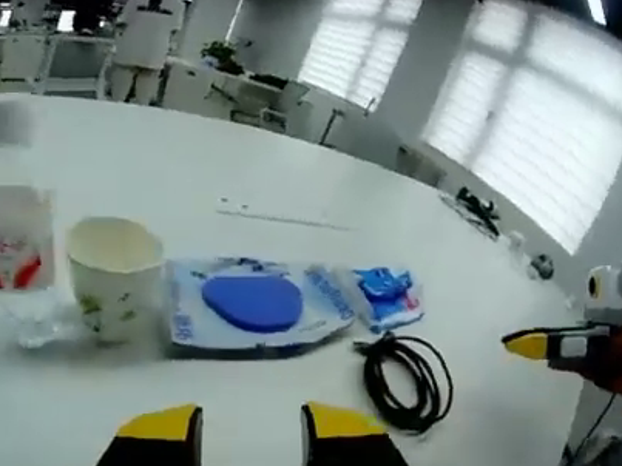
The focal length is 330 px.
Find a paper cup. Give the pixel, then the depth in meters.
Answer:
(116, 278), 0.176 meters

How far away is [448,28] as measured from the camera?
8.609ft

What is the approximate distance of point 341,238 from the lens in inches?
22.55

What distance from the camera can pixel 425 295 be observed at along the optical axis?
1.752 ft

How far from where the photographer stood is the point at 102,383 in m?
0.180

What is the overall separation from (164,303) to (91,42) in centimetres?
239.4

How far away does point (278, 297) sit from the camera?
1.099 feet

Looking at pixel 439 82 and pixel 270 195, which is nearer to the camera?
pixel 270 195

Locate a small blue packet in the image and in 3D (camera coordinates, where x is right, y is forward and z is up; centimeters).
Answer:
(385, 293), at (10.1, 42.6, -7.9)

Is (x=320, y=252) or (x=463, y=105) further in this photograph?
(x=463, y=105)

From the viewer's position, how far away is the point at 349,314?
34.6 centimetres

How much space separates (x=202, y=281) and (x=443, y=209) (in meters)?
1.219

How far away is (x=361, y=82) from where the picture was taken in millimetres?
3591

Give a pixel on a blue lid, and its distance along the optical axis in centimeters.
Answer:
(253,306), 30.6 centimeters

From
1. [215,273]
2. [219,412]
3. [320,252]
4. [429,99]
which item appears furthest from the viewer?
[429,99]

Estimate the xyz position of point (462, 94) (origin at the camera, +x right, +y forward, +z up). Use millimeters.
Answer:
(1431, 2592, 1270)

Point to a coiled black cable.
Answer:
[408, 381]

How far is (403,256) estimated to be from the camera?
63.0cm

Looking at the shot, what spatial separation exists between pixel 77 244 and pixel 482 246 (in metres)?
1.223

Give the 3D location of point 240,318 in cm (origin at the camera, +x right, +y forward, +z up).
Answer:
(-6.3, 28.4, -7.8)

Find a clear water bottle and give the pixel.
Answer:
(11, 243)

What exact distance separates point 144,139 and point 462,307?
28.07 inches
